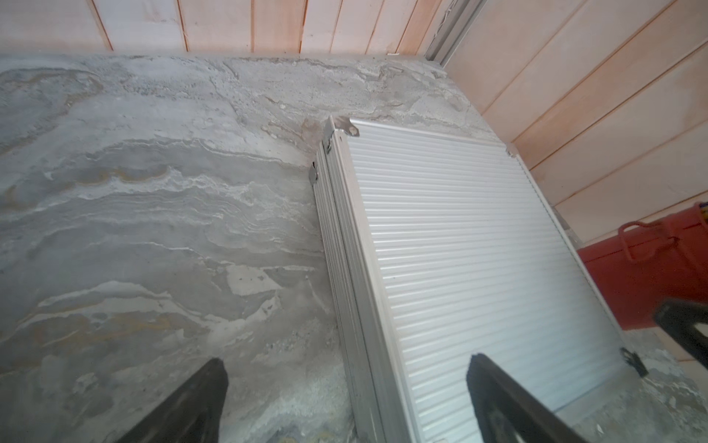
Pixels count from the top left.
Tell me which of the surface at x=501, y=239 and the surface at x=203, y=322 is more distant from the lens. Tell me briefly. The surface at x=501, y=239.
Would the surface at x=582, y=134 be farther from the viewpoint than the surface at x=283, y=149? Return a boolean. true
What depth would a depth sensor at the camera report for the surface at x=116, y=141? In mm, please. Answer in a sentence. It's roughly 178 millimetres from the lens.
